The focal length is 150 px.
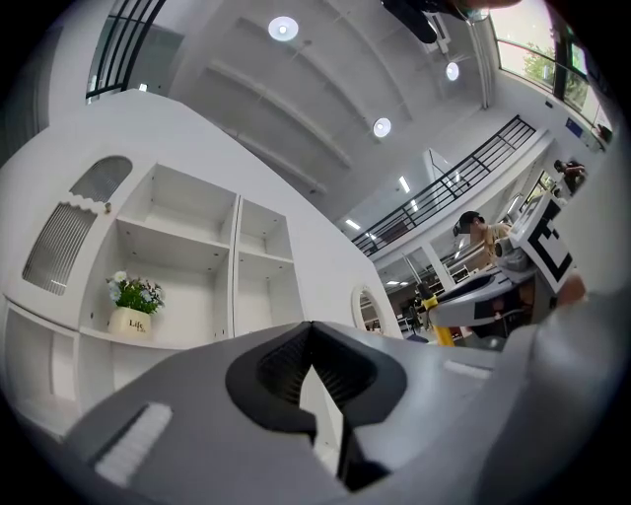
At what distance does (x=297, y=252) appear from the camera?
1135 millimetres

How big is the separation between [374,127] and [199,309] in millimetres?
4846

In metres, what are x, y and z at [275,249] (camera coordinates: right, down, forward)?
(-0.208, -0.006, 0.818)

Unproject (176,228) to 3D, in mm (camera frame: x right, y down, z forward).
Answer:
(-655, -106, 569)

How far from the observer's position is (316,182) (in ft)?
17.85

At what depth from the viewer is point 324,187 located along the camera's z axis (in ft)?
18.60

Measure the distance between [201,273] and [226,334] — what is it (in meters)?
0.35

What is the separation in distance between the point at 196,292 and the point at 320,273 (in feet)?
2.92

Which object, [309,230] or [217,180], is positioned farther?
[309,230]

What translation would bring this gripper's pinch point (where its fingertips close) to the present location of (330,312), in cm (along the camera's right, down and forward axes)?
(12.4, 40.1, 92.8)

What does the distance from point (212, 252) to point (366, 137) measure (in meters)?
5.81

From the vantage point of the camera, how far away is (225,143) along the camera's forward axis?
122.1 centimetres

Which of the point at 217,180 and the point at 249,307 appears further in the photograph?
the point at 217,180

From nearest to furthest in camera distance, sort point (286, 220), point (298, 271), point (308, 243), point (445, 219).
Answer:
point (298, 271)
point (286, 220)
point (308, 243)
point (445, 219)

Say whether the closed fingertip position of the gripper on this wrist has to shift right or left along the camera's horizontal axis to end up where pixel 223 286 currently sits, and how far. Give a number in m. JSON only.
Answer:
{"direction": "left", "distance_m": 0.308}

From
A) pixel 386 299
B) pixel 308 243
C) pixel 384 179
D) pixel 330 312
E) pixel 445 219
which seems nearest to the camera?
pixel 330 312

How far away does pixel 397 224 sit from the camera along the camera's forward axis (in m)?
4.07

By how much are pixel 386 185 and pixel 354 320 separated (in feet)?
19.28

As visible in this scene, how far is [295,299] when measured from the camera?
0.61m

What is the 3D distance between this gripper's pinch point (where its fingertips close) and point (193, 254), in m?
0.56

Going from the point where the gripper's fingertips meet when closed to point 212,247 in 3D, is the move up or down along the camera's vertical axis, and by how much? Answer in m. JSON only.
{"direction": "up", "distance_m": 0.064}

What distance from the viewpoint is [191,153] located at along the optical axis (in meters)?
0.82

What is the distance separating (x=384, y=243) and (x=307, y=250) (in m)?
4.11

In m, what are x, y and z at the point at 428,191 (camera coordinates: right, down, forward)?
(3.762, -1.902, 3.952)

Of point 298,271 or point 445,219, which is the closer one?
point 298,271

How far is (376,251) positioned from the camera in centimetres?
452.5

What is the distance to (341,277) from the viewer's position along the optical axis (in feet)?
4.67
